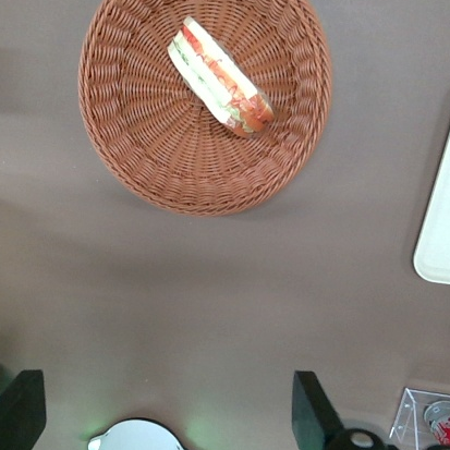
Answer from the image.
**L/R offset to the sandwich from the tips?
a. left 0.03m b. right 0.03m**
b

**L/R offset to the basket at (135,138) from the tips?
a. left 0.07m b. right 0.07m**
a

**Which direction, up or down in its own view, must the hand go to point right at the sandwich?
a. up b. down**
a

**what's the forward distance to the sandwich from the fingertips along the approach axis
a. 0.54m b. 0.29m c. 0.16m d. 0.09m**
b

